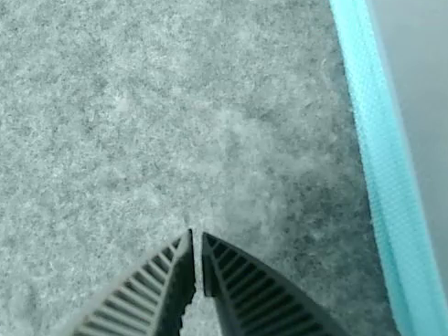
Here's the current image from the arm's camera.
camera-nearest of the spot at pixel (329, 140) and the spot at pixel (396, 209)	the spot at pixel (396, 209)
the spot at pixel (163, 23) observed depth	16 cm
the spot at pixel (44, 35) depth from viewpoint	18 cm
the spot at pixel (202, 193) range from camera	15 cm
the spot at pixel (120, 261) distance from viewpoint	15 cm
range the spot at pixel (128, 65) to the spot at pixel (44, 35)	4 cm
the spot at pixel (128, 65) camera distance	17 cm
